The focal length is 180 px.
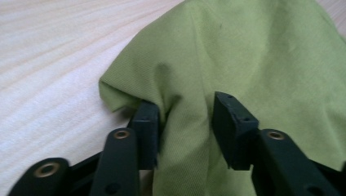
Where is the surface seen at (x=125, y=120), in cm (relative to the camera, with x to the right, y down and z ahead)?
(-2.5, 1.2, 9.4)

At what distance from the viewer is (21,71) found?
103mm

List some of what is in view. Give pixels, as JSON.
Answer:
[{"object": "cloth", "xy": [246, 53]}]

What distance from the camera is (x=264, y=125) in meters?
0.11

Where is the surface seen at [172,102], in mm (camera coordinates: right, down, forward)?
(0, 2, 83)

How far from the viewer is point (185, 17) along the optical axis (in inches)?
3.77

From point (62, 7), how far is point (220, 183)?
0.16 meters

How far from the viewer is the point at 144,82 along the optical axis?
8.3 centimetres

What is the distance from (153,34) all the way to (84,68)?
55mm

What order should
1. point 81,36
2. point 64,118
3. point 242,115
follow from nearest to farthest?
1. point 242,115
2. point 64,118
3. point 81,36

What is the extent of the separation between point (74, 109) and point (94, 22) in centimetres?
6.8

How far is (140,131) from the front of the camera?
0.232ft

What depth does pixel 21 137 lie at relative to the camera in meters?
0.09

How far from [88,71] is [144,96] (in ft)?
0.17

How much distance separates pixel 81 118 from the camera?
101 millimetres

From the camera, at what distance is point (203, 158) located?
0.246ft

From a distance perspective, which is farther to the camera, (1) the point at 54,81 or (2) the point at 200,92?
(1) the point at 54,81

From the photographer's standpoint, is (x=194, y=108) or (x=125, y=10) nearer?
(x=194, y=108)
